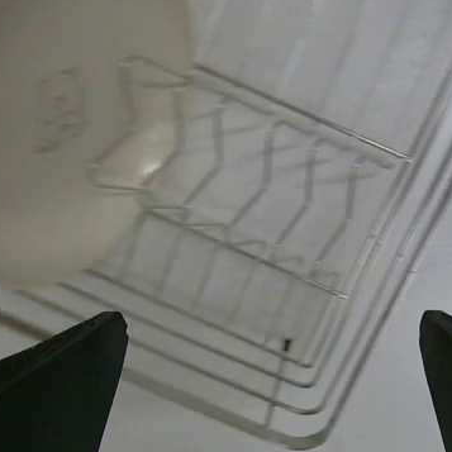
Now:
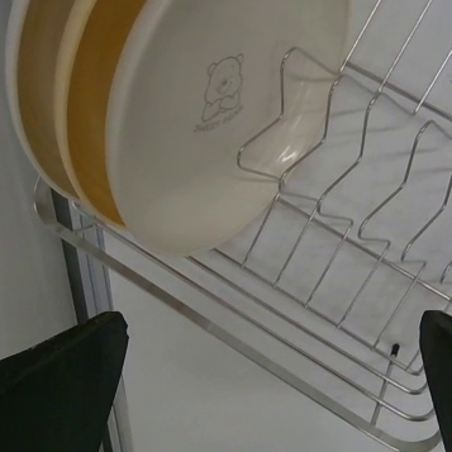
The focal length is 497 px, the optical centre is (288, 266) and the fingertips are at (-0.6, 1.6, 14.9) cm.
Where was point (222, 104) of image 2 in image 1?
[63, 121]
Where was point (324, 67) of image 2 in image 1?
[173, 73]
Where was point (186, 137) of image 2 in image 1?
[27, 160]
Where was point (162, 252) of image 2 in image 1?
[27, 284]
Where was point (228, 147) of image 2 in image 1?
[80, 165]
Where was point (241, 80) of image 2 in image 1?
[81, 94]
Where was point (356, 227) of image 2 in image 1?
[229, 230]
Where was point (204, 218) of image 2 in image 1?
[68, 242]
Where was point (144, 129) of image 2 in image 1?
out of view
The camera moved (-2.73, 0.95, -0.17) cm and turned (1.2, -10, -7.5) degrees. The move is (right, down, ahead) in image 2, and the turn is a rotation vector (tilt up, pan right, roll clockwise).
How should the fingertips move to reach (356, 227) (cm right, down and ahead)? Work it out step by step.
Match in image 1: (229, 230)
Lens distortion: small
Without the rotation = (229, 230) rotated by (-1.2, 10, 7.5) degrees = (320, 239)
Shift in x = 320 − 356 = -36 px
Pixels from centre = 320 − 288 = 32 px
Depth = (focal length × move right − pixels from centre × move ahead) / shift = (497 × (-2.73) − 32 × (-0.17)) / (-36) = (-1356.81 − (-5.44)) / (-36) = -1351.37 / (-36) = 37.5 cm
Right of the camera = (x − centre x) × depth / focal length = (356 − 288) × 37.5 / 497 = 5.1 cm
Down from the camera = (y − centre y) × depth / focal length = (227 − 266) × 37.5 / 497 = -2.9 cm
From the fingertips = (right, down, depth) − fingertips = (5.1, -2.9, 37.5) − (-0.6, 1.6, 14.9) = (5.7, -4.5, 22.6) cm
Would closing now pinch that exact spot? no
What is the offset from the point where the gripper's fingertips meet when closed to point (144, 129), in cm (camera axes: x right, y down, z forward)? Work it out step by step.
Match in image 1: out of view, so can't triangulate
Depth ≈ 24.0 cm
Right of the camera = (x − centre x) × depth / focal length = (144 − 288) × 24.0 / 497 = -7.0 cm
Down from the camera = (y − centre y) × depth / focal length = (129 − 266) × 24.0 / 497 = -6.6 cm
From the fingertips = (right, down, depth) − fingertips = (-7.0, -6.6, 24.0) − (-0.6, 1.6, 14.9) = (-6.4, -8.2, 9.1) cm
Would closing now pinch that exact spot? no
